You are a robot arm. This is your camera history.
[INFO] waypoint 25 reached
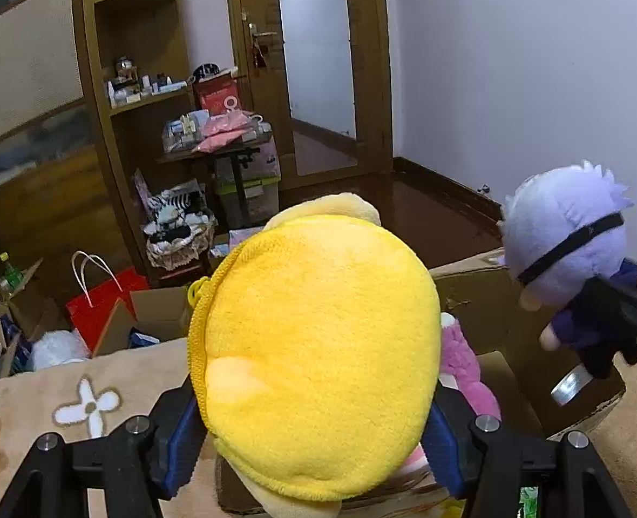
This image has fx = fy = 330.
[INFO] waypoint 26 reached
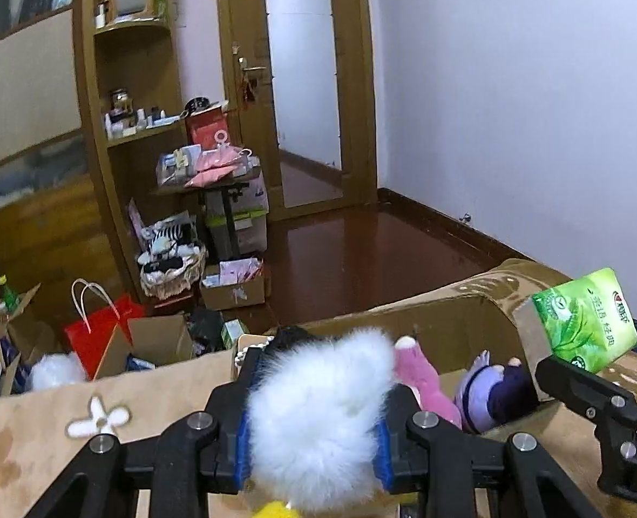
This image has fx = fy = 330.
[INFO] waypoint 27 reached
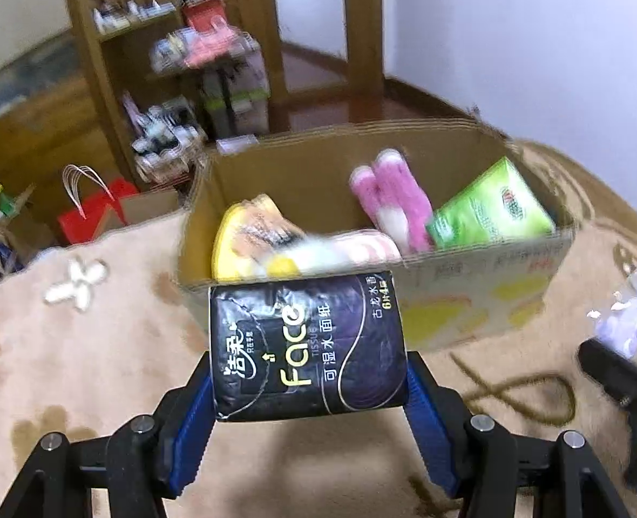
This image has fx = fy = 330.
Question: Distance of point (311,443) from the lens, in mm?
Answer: 186 millimeters

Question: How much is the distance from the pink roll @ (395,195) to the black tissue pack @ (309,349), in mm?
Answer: 163 millimeters

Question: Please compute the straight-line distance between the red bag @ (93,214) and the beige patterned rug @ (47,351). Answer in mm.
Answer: 585 millimeters

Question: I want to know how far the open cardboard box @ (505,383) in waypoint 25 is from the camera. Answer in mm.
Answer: 263 millimeters

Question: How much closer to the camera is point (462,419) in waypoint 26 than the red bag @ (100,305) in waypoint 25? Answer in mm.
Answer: 413 millimeters

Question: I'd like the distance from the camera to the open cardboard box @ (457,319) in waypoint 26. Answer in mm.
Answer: 307 millimeters

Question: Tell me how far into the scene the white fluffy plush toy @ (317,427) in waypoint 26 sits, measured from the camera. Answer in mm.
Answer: 79 millimeters

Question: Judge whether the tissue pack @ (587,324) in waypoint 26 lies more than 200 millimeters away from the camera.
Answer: No

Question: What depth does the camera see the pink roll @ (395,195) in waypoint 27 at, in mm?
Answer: 230 millimeters

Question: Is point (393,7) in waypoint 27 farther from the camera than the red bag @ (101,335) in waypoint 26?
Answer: Yes

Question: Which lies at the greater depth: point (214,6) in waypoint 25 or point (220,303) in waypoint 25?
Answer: Point (214,6) in waypoint 25

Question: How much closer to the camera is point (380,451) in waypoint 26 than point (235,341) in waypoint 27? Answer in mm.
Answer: 22 millimeters

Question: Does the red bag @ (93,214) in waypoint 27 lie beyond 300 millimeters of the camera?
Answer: Yes

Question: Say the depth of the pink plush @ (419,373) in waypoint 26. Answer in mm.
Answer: 254 millimeters

